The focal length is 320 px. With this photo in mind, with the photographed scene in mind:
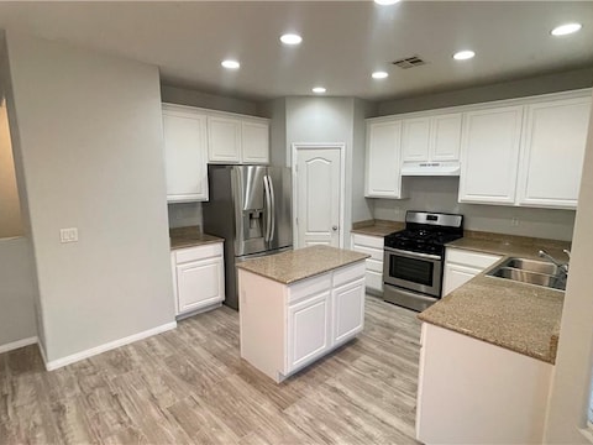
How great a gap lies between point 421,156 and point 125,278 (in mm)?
3619

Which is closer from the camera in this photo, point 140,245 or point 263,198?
point 140,245

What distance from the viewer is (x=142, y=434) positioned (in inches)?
84.7

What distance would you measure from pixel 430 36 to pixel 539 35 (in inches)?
31.3

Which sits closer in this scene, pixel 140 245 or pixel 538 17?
pixel 538 17

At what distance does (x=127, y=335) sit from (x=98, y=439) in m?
1.26

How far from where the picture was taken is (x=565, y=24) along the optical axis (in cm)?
208

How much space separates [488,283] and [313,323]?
1360 millimetres

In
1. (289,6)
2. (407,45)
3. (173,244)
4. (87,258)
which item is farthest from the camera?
(173,244)

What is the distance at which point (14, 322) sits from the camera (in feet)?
10.7

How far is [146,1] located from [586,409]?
2905 millimetres

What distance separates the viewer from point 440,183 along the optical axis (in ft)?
13.6

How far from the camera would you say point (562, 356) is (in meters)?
1.14

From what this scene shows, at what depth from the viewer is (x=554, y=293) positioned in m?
1.94

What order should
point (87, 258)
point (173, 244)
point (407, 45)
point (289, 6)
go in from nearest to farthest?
point (289, 6) → point (407, 45) → point (87, 258) → point (173, 244)

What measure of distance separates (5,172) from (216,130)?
2351 mm

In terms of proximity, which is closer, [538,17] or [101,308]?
[538,17]

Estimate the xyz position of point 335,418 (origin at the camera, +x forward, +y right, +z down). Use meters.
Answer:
(2.22, 0.28, 1.35)

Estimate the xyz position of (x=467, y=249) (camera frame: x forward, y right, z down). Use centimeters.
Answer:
(339, 187, 29)

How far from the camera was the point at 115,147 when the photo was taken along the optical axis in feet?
9.94

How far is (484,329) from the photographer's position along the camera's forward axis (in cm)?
156

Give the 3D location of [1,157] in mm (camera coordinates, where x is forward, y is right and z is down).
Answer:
(3757, -3236, -718)

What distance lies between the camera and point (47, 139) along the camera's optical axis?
2697 millimetres
